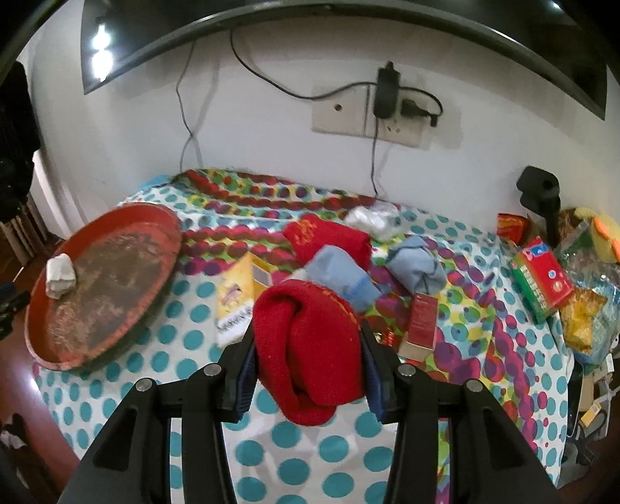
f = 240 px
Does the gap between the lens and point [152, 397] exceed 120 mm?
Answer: no
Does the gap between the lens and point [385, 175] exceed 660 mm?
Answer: no
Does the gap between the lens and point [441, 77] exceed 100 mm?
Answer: yes
